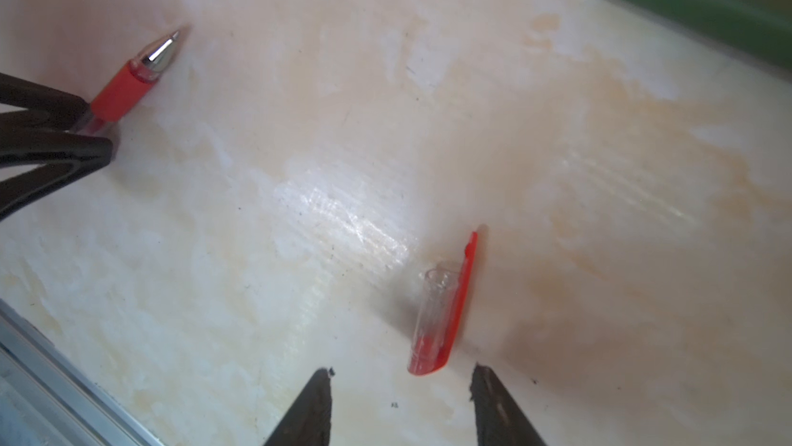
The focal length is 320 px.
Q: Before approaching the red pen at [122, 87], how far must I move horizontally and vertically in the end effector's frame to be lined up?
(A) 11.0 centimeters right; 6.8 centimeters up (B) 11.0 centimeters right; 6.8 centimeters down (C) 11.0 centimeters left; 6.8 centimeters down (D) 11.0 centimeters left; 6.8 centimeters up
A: (D)
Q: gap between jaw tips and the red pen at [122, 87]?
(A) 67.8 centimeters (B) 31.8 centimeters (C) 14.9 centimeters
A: (C)
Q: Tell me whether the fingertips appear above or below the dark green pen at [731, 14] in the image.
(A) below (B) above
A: (A)
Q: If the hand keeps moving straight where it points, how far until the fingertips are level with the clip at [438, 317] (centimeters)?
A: 2.0 centimeters
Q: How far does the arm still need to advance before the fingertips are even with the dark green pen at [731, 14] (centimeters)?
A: 1.4 centimeters
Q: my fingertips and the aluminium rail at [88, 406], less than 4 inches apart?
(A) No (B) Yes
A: (A)
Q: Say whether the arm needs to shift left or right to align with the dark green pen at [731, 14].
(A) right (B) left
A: (A)
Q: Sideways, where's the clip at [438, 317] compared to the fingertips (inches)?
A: 0.6 inches right
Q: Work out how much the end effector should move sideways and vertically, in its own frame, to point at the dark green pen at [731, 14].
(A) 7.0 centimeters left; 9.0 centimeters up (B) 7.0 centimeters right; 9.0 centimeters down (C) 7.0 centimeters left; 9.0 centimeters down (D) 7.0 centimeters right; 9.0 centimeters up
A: (D)
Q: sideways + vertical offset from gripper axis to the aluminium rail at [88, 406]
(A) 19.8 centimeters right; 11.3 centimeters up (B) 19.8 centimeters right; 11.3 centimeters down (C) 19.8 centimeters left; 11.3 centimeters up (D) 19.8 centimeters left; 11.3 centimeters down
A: (D)
